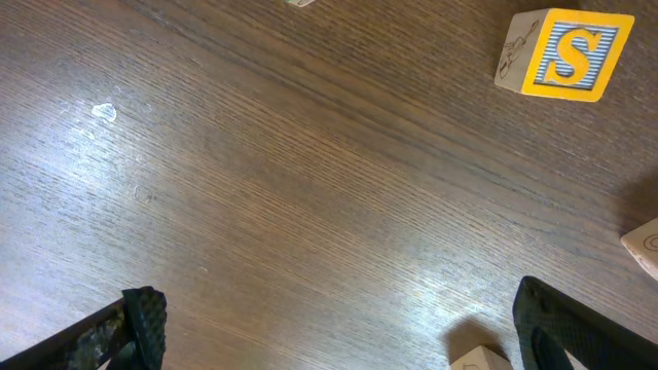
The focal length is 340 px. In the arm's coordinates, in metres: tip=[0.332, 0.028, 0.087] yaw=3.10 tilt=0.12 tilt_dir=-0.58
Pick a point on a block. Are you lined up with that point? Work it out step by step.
Block: at (565, 42)
Going straight down, the gripper lands at: (346, 180)
Offset right in the picture ≈ 0.079 m
Offset up in the picture ≈ 0.070 m
Picture right, in the arm's axes = (cos(yaw), sin(yaw)) = (cos(3.10), sin(3.10)) = (-0.999, 0.042)
Picture up, in the arm's axes = (-sin(yaw), cos(yaw)) = (-0.042, -0.999)
Move = offset right · picture right + offset up · picture up = 0.079 · (-0.999, 0.042) + 0.070 · (-0.042, -0.999) = (-0.082, -0.067) m
New position = tip + move = (0.332, 0.028) + (-0.082, -0.067) = (0.250, -0.039) m
Distance to move = √((-0.082)² + (-0.067)²) = 0.106 m
Lined up (within 0.02 m)? 0.106 ≥ 0.02, so no
